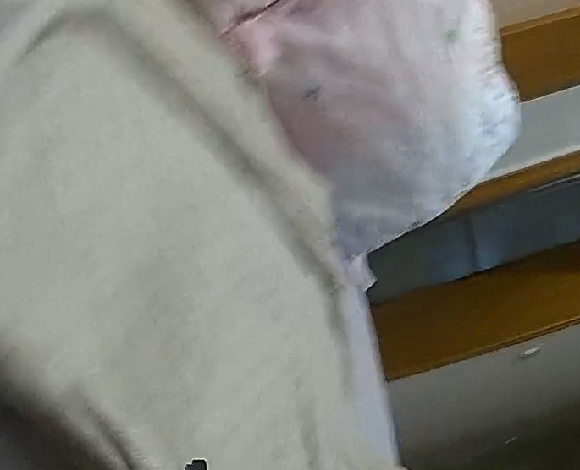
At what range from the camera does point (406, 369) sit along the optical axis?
74.05 inches

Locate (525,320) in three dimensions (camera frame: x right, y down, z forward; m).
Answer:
(0.870, 0.262, 1.760)

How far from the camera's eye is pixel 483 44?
2.042 ft

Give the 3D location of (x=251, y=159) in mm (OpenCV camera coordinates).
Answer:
(-27, -58, 395)

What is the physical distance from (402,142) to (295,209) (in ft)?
0.783

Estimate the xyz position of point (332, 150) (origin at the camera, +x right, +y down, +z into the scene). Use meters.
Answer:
(0.051, -0.099, 0.606)

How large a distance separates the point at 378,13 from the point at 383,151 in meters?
0.164

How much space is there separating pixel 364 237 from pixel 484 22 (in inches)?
13.56

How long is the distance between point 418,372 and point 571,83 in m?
1.290

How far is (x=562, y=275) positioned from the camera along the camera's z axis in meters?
1.778

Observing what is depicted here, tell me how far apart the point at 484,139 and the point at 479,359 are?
1323 millimetres

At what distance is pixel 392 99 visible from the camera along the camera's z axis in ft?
1.897

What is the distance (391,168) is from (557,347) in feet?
5.016

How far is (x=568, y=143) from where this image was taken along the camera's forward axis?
3.136ft

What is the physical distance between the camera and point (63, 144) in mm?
179

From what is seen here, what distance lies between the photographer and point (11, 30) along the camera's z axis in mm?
165

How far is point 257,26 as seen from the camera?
20.34 inches

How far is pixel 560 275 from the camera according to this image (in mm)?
1784
